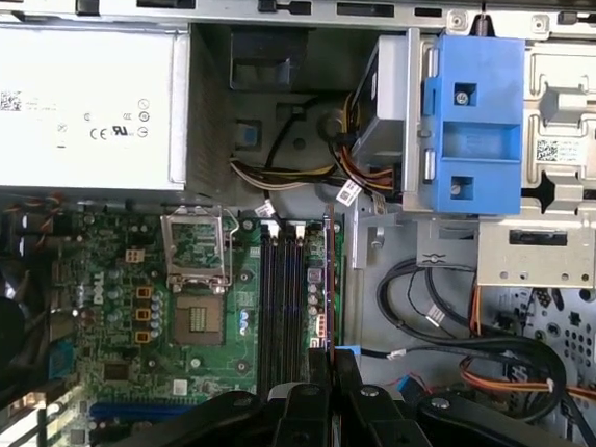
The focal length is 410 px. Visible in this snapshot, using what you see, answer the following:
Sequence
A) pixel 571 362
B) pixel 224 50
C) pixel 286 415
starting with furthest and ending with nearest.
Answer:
1. pixel 571 362
2. pixel 224 50
3. pixel 286 415

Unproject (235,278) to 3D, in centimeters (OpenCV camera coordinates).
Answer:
(-5.2, 4.5, 34.0)

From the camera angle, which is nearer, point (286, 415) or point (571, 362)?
point (286, 415)

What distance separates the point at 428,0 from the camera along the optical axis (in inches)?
7.54

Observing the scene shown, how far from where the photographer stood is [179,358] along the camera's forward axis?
0.339 metres

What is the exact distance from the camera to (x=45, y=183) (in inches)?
7.87

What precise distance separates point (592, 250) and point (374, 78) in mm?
136

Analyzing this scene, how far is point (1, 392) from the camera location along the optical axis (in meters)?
0.245

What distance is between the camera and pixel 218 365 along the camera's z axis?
0.339 m

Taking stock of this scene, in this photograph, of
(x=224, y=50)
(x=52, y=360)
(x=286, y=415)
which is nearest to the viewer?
(x=286, y=415)

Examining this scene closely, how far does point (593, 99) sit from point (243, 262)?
25.4 centimetres

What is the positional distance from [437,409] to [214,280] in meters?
0.256

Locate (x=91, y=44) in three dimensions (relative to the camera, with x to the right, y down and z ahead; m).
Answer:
(-0.100, -0.087, 0.200)

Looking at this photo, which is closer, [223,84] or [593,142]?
[593,142]

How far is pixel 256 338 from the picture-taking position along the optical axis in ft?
1.114

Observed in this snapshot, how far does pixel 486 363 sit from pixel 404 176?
0.231m

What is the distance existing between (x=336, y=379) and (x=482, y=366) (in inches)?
10.20

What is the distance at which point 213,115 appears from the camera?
0.262 meters

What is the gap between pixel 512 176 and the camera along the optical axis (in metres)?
0.188

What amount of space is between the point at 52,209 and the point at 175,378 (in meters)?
0.164

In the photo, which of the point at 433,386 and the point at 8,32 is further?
the point at 433,386

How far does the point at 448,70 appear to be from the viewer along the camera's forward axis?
0.189 meters

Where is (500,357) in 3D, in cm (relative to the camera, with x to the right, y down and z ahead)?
(15.2, 10.0, 30.1)
